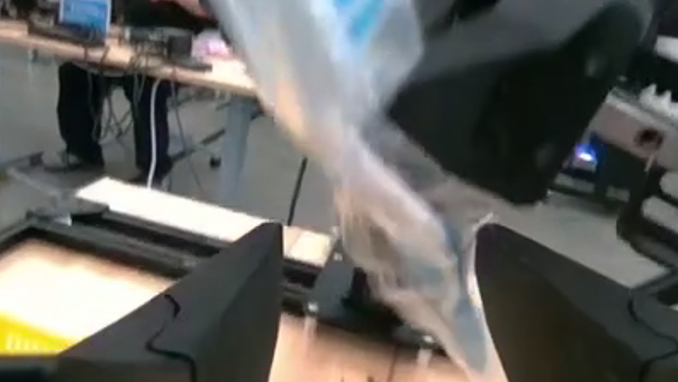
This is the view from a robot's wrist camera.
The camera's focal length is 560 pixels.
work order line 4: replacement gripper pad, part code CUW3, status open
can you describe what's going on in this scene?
two black gripper fingers reach in from the bottom over a light wooden surface with a black frame around it, and a crinkly clear plastic bag hangs blurred in the middle. another dark piece of equipment is at the upper right. behind that there's a table with a screen and cables, and someone's dark-trousered legs are visible under it.
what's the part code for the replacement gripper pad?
the part code is CUW3.
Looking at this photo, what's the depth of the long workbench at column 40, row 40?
I'd say 1.90 m.
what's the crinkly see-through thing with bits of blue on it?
it's a clear plastic bag or wrapper, blurred by motion.
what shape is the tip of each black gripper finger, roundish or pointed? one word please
pointed
